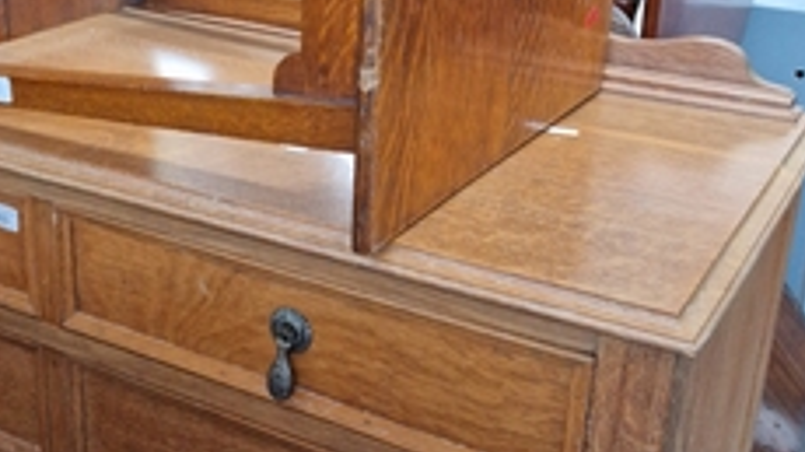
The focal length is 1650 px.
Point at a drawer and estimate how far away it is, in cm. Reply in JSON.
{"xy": [341, 355], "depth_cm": 142.7}
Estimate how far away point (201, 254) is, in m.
1.479
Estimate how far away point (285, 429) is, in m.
1.479
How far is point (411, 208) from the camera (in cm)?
139.4
